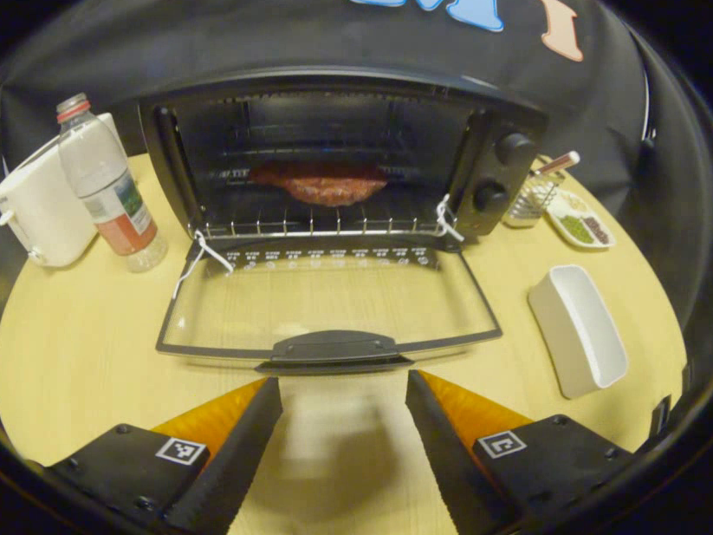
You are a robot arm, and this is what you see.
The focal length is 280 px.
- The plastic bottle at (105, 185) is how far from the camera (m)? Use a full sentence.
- The plastic bottle at (105, 185) has a depth from the camera of 0.160 m.
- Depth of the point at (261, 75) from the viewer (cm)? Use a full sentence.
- The range from the camera to the point at (261, 75) is 13.6 cm.
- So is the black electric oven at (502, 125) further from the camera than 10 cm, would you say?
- yep
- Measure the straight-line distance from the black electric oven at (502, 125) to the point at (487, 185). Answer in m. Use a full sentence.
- The segment joining the black electric oven at (502, 125) and the point at (487, 185) has a length of 0.071 m.
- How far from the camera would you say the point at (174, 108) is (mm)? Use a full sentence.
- In this image, the depth of the point at (174, 108) is roughly 139 mm.
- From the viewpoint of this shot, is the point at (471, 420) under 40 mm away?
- nope
